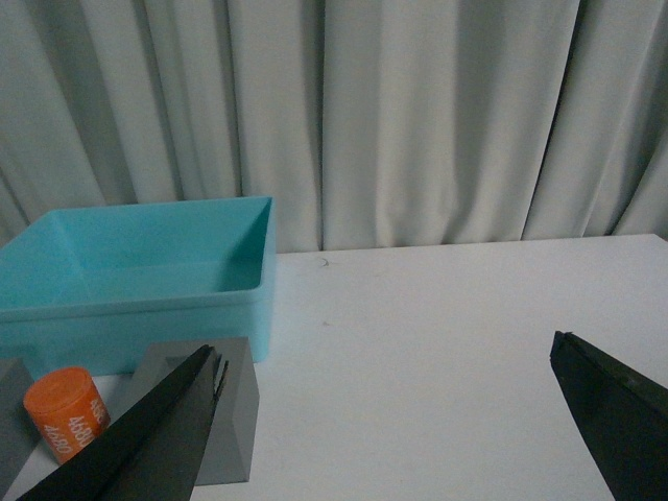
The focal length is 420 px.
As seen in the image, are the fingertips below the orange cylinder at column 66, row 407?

no

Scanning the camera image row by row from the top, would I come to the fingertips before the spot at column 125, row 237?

no

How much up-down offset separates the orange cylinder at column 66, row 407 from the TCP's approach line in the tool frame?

19.6 cm down

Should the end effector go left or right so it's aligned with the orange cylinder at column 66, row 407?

left

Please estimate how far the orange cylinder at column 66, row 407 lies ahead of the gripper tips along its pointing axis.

14.4 cm

